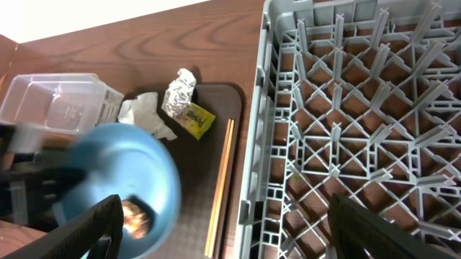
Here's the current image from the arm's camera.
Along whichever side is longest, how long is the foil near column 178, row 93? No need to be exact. 10cm
